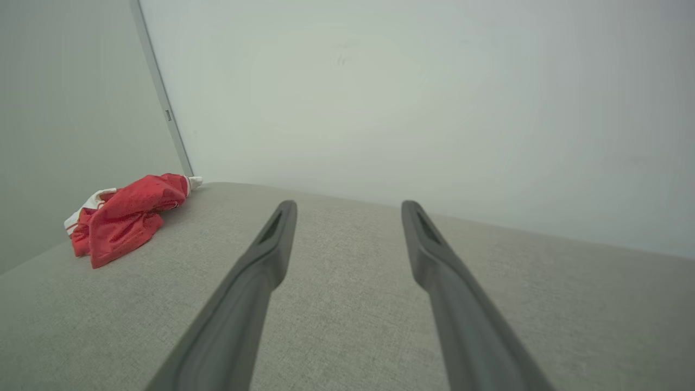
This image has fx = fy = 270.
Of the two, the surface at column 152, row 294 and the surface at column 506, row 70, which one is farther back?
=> surface at column 506, row 70
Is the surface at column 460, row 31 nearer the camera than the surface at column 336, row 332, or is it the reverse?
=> surface at column 336, row 332
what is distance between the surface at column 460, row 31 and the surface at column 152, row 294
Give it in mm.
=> 626
